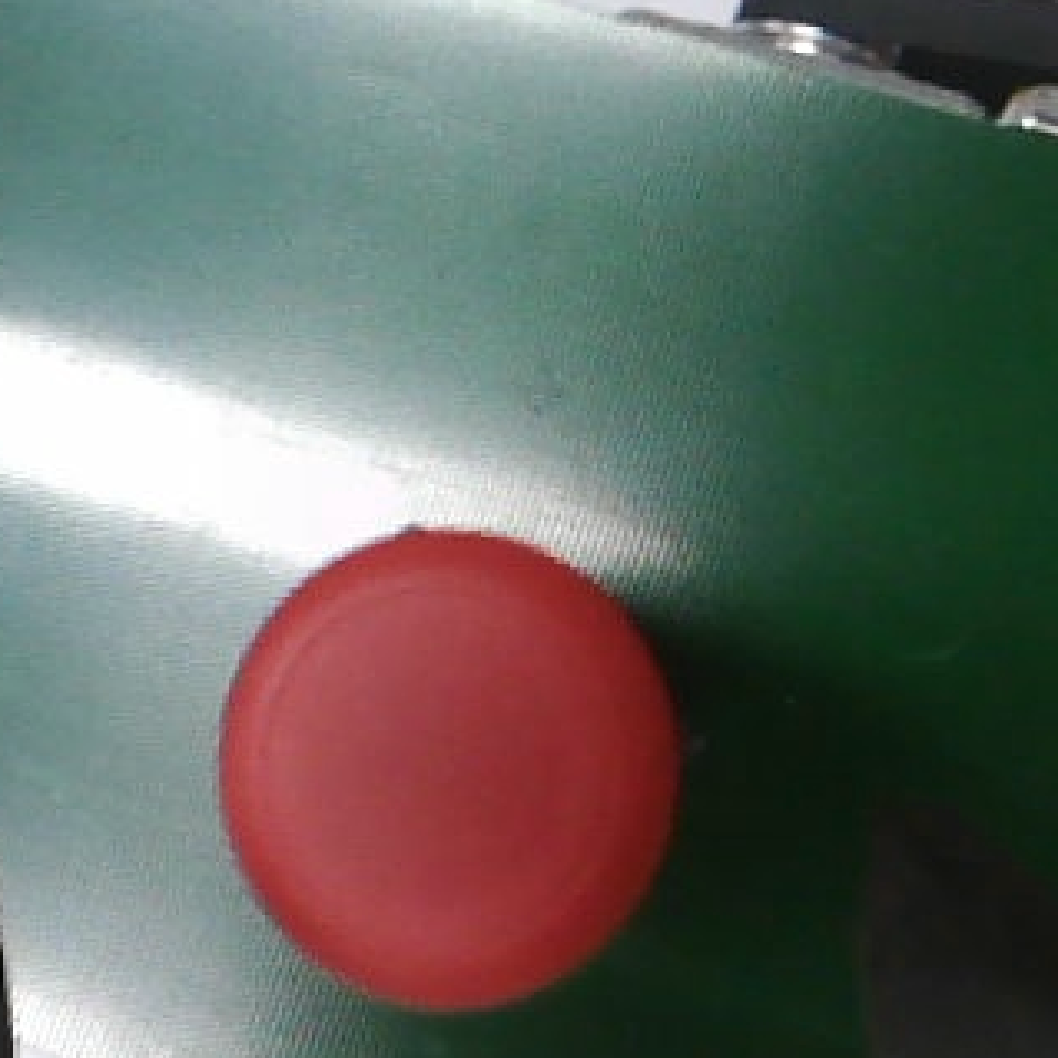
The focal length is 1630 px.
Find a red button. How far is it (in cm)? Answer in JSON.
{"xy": [446, 727], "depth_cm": 14.6}
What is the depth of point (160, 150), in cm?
22.0
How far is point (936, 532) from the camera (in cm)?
20.2
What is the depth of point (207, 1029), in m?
0.208
